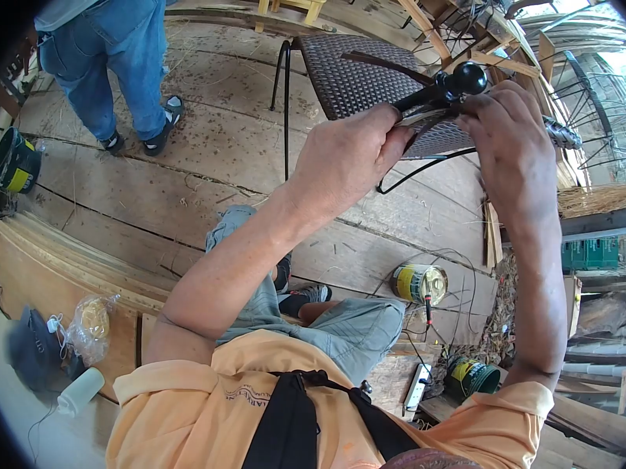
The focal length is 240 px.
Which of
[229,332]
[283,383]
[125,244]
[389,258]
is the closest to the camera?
[283,383]

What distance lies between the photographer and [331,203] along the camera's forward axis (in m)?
0.196

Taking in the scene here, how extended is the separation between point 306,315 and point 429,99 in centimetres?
69.9

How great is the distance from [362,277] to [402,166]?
57.9 cm

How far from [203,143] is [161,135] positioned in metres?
0.197

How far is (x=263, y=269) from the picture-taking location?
224 mm

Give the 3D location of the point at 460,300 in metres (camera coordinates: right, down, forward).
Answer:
(0.848, 0.380, 1.159)

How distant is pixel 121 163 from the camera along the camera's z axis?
0.725m

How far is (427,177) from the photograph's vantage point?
3.673 feet

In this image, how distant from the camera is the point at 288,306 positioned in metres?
0.780

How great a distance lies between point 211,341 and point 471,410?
0.336 m

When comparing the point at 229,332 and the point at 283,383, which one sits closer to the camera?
the point at 283,383

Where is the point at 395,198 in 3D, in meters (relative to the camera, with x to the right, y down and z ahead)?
(0.374, -0.165, 1.051)

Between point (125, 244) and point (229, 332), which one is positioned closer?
point (229, 332)

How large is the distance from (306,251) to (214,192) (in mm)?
423

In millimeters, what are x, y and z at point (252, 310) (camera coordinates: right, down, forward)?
(-130, 160, 481)

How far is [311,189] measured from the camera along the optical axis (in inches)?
7.62

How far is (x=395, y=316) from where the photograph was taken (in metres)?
0.589

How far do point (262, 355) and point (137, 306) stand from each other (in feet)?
1.442

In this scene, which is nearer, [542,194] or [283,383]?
[542,194]

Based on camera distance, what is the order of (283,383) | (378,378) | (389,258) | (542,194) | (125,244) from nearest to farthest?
(542,194) < (283,383) < (378,378) < (125,244) < (389,258)

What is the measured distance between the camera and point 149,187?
2.518 ft

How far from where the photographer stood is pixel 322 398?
0.252m
